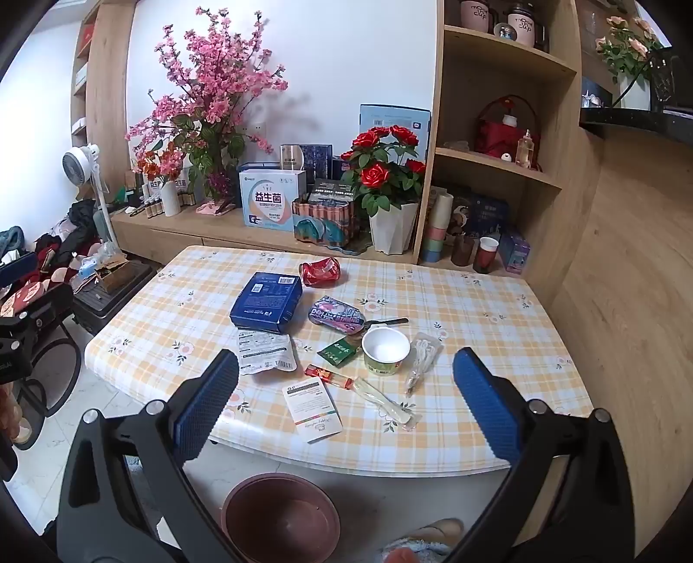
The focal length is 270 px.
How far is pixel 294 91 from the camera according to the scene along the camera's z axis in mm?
980

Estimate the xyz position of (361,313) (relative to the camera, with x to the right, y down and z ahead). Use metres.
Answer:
(0.032, 0.081, 0.596)

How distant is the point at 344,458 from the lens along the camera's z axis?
1.107ft

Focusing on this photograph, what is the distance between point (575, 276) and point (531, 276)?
0.565 feet

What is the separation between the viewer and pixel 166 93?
106.5 cm

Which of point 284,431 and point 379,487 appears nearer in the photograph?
point 284,431

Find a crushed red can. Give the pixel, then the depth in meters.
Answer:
(320, 271), 0.689 meters

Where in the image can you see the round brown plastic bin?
(282, 515)

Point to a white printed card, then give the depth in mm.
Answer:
(312, 407), 406 mm

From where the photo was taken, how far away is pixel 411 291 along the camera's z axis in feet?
2.266

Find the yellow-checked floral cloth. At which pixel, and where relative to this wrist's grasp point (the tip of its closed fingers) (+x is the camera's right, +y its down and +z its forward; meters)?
[476,303], offset (0.347, 0.033, 0.529)

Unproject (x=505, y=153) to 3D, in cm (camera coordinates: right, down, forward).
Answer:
(53.2, -41.7, 71.1)

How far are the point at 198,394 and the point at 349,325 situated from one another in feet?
1.555

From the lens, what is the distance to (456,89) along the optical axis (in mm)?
759

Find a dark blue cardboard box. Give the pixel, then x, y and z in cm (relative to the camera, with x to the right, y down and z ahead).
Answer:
[266,303], at (-17.3, 5.5, 55.5)

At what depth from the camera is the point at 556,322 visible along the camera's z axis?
2.244 feet

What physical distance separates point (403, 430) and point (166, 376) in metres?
0.454

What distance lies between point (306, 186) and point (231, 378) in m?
1.000

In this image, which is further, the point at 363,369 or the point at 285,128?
the point at 285,128

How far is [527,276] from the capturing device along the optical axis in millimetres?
783

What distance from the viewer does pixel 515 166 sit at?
0.589 meters

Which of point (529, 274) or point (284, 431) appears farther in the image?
point (529, 274)
